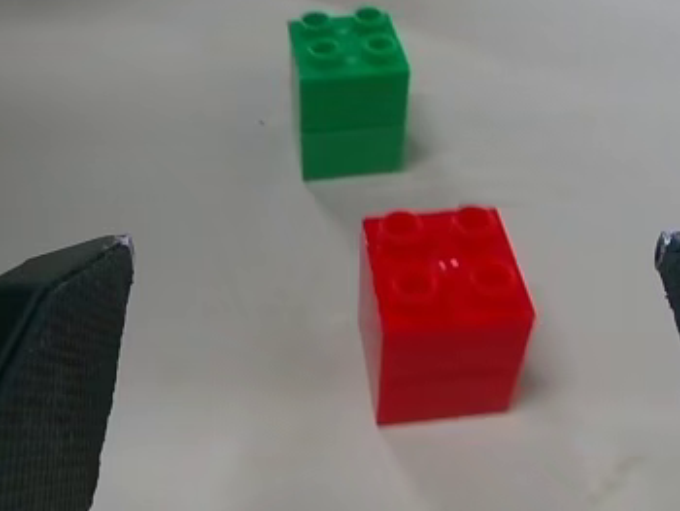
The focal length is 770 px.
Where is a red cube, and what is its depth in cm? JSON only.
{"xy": [445, 311], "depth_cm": 14.8}
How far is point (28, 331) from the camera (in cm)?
6.9
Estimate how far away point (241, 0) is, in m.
0.303
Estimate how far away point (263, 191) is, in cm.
22.9
